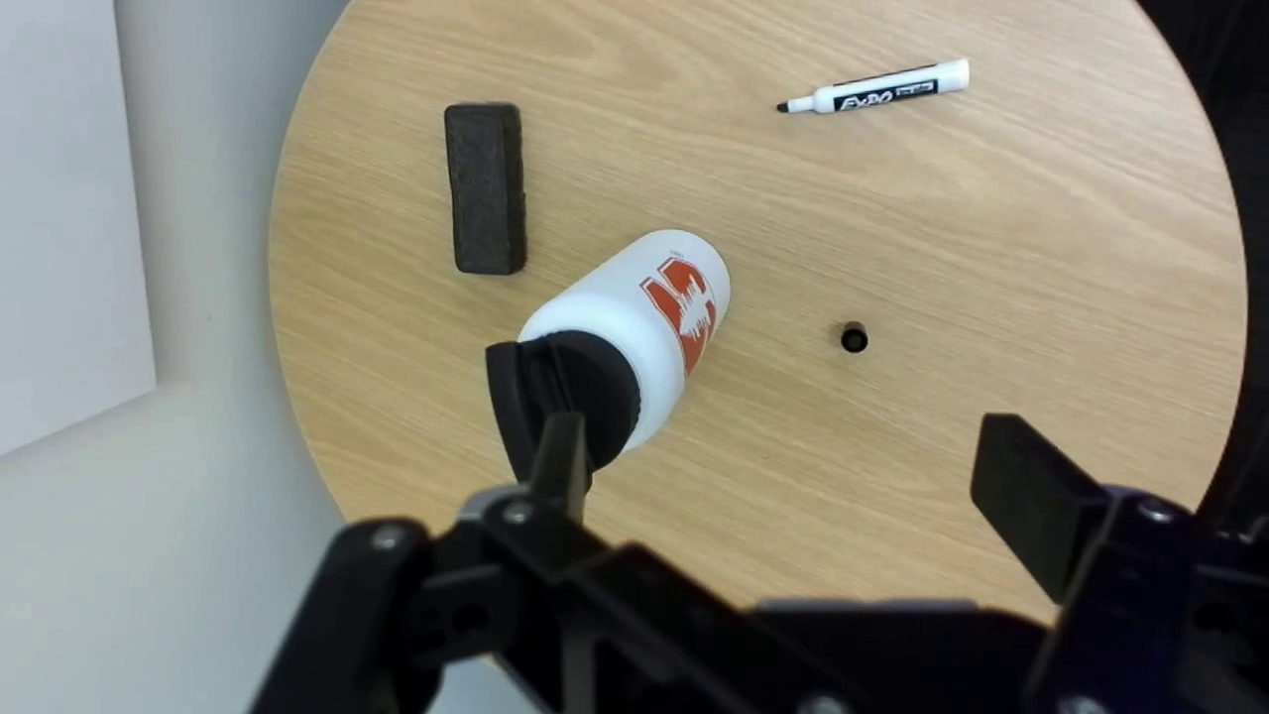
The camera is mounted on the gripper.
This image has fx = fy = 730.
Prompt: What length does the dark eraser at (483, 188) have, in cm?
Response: 12.6 centimeters.

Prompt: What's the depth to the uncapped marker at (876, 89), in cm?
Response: 46.3 centimeters.

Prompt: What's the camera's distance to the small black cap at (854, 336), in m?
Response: 0.515 meters.

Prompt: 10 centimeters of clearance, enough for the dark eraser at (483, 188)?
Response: Yep.

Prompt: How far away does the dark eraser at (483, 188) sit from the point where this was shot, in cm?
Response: 54.6 centimeters.

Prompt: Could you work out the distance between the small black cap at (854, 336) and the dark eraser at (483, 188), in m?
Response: 0.293 meters.

